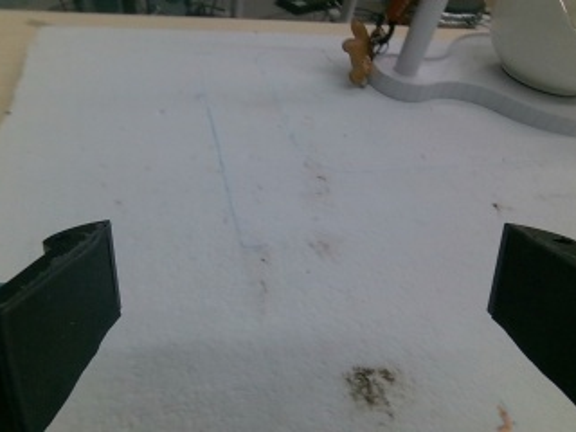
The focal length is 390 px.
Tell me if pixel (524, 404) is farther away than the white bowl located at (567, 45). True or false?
False

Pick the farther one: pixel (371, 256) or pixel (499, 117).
Pixel (499, 117), by depth.

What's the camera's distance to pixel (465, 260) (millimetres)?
I'd estimate 223 millimetres.

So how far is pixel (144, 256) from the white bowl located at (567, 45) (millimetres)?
Looks like 343 millimetres.

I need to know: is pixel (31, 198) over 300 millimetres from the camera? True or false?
False

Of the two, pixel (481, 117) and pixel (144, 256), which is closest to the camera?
Should be pixel (144, 256).

